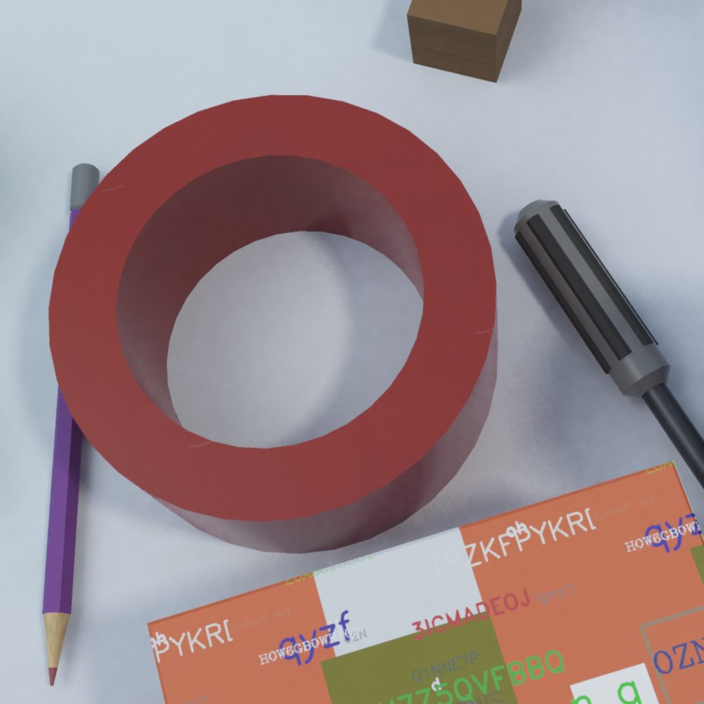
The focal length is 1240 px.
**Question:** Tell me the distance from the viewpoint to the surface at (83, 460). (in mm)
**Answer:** The surface at (83, 460) sits about 345mm away.

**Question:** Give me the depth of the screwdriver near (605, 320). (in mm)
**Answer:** Maybe 323mm.

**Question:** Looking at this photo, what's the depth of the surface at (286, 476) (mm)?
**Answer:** It's about 287mm away.

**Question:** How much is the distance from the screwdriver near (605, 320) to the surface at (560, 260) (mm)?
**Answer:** Somewhere around 20mm.

